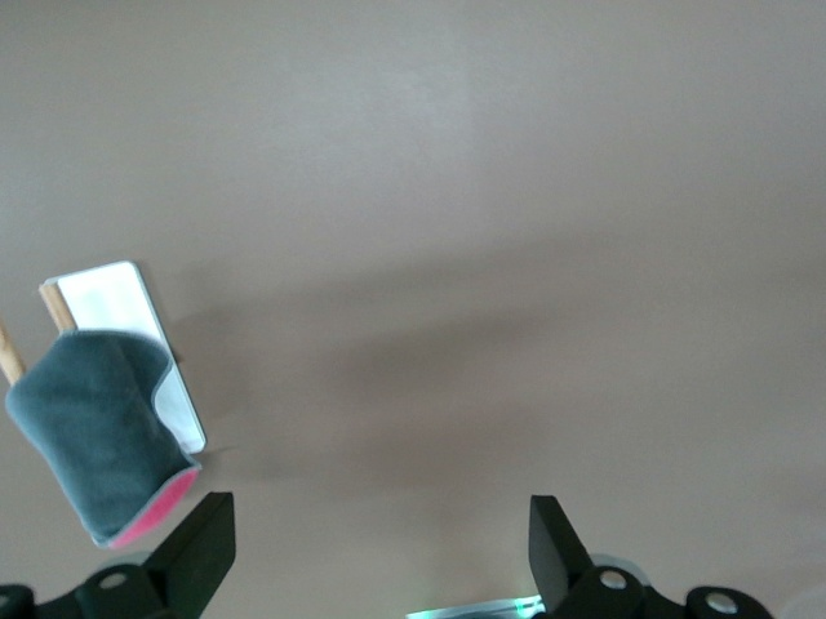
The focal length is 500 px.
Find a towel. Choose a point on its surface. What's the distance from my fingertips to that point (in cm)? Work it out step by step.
Where the fingertips would meet: pixel (385, 504), depth ~ 16.4 cm
Towel: pixel (81, 405), depth ~ 47.2 cm
Forward = object depth - fingertip depth = 47.2 - 16.4 = 30.8 cm
Right of the fingertips ~ -30.9 cm
Down from the fingertips ~ 2.4 cm
Total distance = sqrt(forward**2 + right**2 + down**2) = sqrt(30.8**2 + (-30.9)**2 + 2.4**2) = 43.7 cm
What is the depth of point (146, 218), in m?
0.534
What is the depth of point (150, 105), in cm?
50.1
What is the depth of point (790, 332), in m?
0.584
